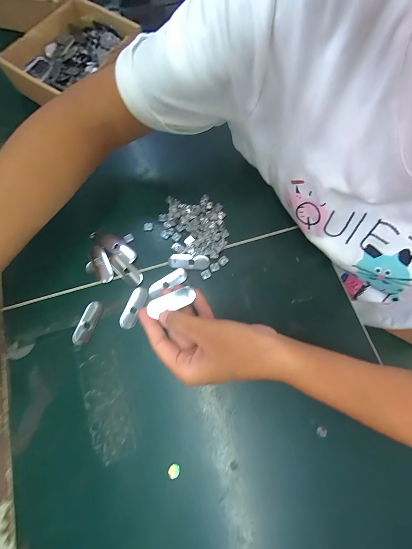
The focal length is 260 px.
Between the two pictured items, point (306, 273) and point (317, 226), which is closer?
point (317, 226)

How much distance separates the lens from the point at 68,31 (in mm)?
419

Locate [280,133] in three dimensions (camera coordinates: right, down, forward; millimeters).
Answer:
(71, -134, 246)

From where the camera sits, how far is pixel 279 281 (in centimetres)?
31.7

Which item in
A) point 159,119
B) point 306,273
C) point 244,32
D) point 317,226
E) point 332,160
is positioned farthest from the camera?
point 306,273

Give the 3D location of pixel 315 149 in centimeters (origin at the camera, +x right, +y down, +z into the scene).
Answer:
(9.6, -11.0, 22.7)

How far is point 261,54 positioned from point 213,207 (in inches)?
6.73

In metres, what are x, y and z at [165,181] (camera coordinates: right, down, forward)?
(-0.065, -0.148, 0.411)

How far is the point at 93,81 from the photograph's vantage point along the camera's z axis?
0.262 metres

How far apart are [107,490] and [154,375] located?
0.370 ft

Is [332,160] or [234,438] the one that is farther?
[234,438]

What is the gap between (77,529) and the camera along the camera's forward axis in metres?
0.245

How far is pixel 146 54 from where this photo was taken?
0.754 feet

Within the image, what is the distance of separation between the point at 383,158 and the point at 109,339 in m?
0.310

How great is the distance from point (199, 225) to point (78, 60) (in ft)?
1.085

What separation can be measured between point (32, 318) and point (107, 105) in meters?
0.250

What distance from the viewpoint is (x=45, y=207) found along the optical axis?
0.855 ft

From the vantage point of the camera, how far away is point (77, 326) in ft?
0.979

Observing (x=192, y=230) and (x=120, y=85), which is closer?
(x=120, y=85)

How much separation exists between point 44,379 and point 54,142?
0.245 meters

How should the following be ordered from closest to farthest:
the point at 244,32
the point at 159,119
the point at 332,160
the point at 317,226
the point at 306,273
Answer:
the point at 244,32, the point at 332,160, the point at 159,119, the point at 317,226, the point at 306,273

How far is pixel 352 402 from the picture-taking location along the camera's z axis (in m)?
0.217

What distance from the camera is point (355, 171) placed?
8.58 inches
